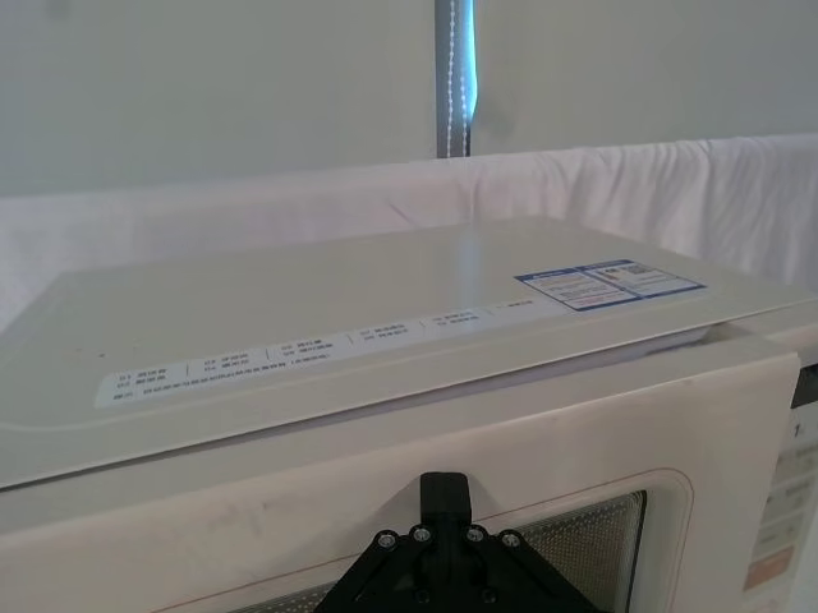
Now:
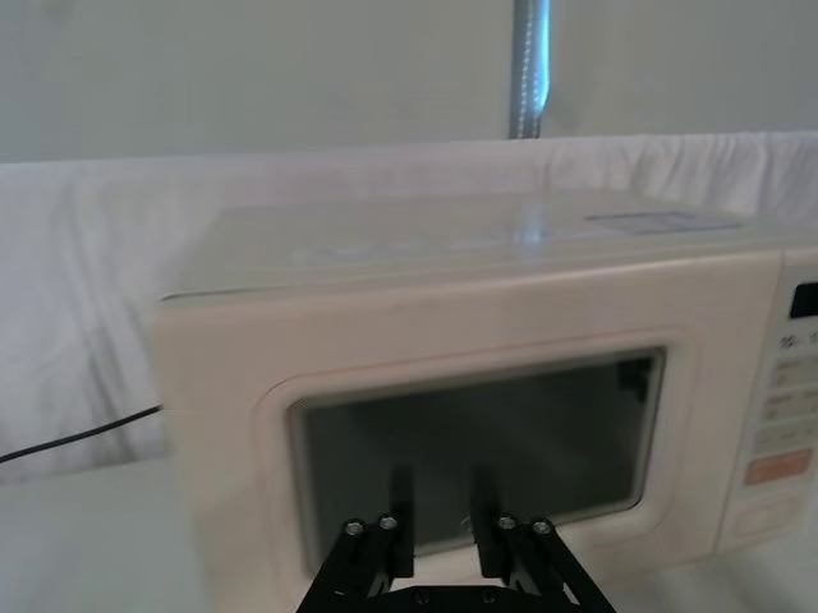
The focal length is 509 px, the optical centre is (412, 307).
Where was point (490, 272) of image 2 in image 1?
[377, 420]
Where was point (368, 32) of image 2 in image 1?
[268, 34]
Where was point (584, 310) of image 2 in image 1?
[515, 463]
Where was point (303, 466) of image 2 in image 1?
out of view
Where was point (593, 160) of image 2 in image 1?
[528, 179]
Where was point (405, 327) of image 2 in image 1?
[242, 535]
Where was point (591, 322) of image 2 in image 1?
[525, 475]
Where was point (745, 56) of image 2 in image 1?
[679, 56]
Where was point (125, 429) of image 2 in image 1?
out of view
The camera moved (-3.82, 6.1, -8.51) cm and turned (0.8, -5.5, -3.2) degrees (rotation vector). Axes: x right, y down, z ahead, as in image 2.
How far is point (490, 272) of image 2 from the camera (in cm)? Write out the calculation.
In image 1: (377, 420)
Lens distortion: small
Corrected for the turn = (377, 420) rotated by (-0.8, 5.5, 3.2) degrees = (419, 426)
Disparity in y = 426 − 272 = 154 px
Pixels from centre = 426 − 307 = 119 px
Depth = (focal length × move down − pixels from centre × move ahead) / disparity = (509 × 6.1 − 119 × (-8.51)) / 154 = (3104.9 − (-1012.69)) / 154 = 4117.59 / 154 = 26.7 cm
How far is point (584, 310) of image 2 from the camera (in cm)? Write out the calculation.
In image 1: (515, 463)
Lens distortion: small
Corrected for the turn = (515, 463) rotated by (-0.8, 5.5, 3.2) degrees = (558, 482)
Disparity in y = 482 − 310 = 172 px
Pixels from centre = 482 − 307 = 175 px
Depth = (focal length × move down − pixels from centre × move ahead) / disparity = (509 × 6.1 − 175 × (-8.51)) / 172 = (3104.9 − (-1489.25)) / 172 = 4594.15 / 172 = 26.7 cm
